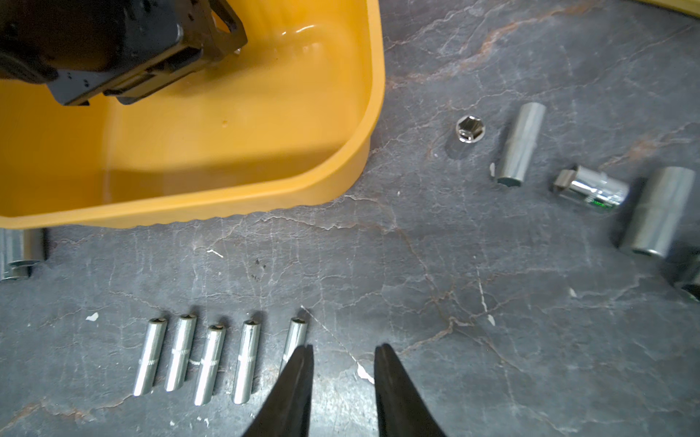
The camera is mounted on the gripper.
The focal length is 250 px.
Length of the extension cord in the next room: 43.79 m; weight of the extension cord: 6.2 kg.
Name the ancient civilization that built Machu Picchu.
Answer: Machu Picchu was built by the Inca.
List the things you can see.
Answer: Yellow bin, black object, metal sockets, gripper fingers, grey veined surface
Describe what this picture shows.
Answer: A dark gripper reaches over a grey, veined stone-like surface where metal sockets lie scattered around a yellow bin with a black object inside.
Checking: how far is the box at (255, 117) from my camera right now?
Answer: 195 mm
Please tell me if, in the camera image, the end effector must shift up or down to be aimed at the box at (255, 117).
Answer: Up
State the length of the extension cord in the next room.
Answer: The extension cord in the next room is 43.79 m long.
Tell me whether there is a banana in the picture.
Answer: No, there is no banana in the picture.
